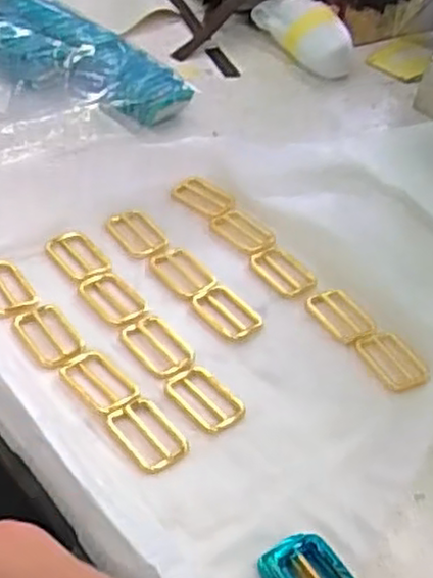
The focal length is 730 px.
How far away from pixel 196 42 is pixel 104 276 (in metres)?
0.346

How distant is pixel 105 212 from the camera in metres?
0.515

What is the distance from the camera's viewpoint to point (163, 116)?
625mm

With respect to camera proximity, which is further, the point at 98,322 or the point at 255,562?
the point at 98,322

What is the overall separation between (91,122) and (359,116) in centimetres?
24.9

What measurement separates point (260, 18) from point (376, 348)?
0.421m

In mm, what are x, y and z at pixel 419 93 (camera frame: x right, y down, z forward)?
(178, -171, 684)

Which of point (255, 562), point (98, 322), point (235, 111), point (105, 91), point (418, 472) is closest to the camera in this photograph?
point (255, 562)

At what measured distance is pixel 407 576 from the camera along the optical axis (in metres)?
0.345

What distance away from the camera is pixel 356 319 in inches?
18.61

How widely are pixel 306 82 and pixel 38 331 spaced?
384mm

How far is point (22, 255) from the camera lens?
1.579 ft

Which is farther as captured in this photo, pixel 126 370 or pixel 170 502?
pixel 126 370

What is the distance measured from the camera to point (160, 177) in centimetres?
54.3

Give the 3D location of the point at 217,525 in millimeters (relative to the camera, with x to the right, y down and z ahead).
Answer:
(0, 117, 352)

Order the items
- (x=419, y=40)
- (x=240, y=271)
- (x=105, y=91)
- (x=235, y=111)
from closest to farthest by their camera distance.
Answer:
1. (x=240, y=271)
2. (x=105, y=91)
3. (x=235, y=111)
4. (x=419, y=40)

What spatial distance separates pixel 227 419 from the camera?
402 millimetres

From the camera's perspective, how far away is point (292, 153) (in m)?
0.594

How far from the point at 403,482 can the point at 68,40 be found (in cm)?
46.1

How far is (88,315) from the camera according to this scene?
0.457 meters

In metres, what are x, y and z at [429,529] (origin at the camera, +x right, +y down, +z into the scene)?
(0.108, 0.122, 0.368)

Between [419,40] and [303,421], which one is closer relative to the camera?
[303,421]

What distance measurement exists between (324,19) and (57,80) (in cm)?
25.8
